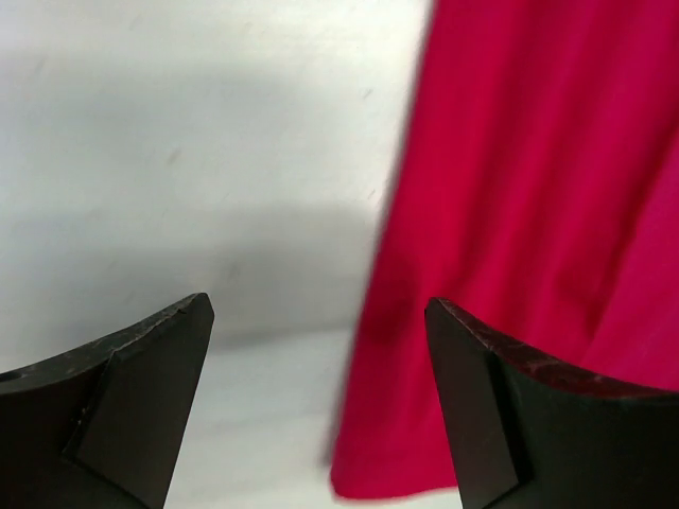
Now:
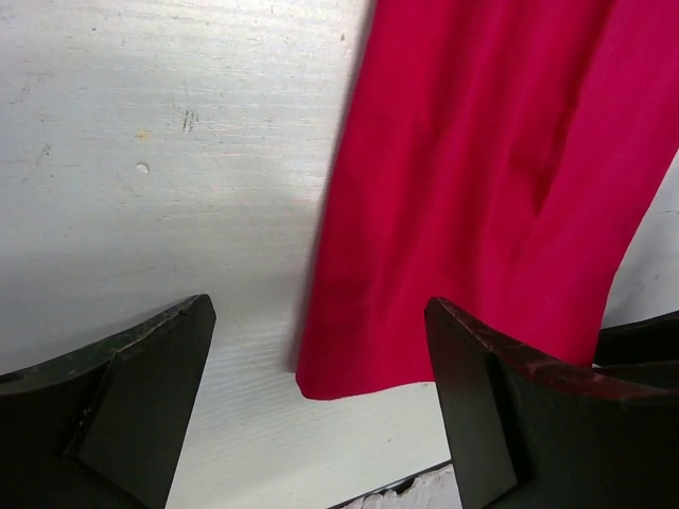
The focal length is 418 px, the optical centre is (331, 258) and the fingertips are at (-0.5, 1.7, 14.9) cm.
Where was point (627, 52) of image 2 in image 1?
out of view
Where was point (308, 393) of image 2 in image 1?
[340, 490]
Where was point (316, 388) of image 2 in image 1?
[348, 485]
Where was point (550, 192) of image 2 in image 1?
[602, 323]
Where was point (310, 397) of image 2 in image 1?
[341, 494]
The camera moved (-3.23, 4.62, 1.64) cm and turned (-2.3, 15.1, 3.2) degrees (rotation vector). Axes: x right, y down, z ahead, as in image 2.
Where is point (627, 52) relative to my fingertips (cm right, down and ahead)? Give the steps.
Same point in image 1: out of view, so can't triangulate
Estimated depth ≈ 18.8 cm
Right of the camera ≈ 13.5 cm
Down from the camera ≈ -9.4 cm
From the fingertips = (right, down, depth) − fingertips = (13.5, -9.4, 18.8) − (-0.5, 1.7, 14.9) = (14.0, -11.1, 3.9) cm
Would the fingertips close on that exact spot? no
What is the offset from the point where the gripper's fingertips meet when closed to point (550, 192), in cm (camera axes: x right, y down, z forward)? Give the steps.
Same point in image 1: (602, 323)
Lens distortion: small
Corrected for the turn = (602, 323) rotated by (2.3, -15.1, -3.2) degrees = (467, 289)
Disparity in y = 289 − 192 = 97 px
Pixels from centre = 289 − 258 = 31 px
Depth = (focal length × move down − pixels from centre × move ahead) / disparity = (418 × 4.62 − 31 × 1.64) / 97 = (1931.16 − 50.84) / 97 = 1880.32 / 97 = 19.4 cm
Right of the camera = (x − centre x) × depth / focal length = (550 − 331) × 19.4 / 418 = 10.2 cm
Down from the camera = (y − centre y) × depth / focal length = (192 − 258) × 19.4 / 418 = -3.1 cm
From the fingertips = (right, down, depth) − fingertips = (10.2, -3.1, 19.4) − (-0.5, 1.7, 14.9) = (10.7, -4.8, 4.5) cm
Would the fingertips close on that exact spot? no
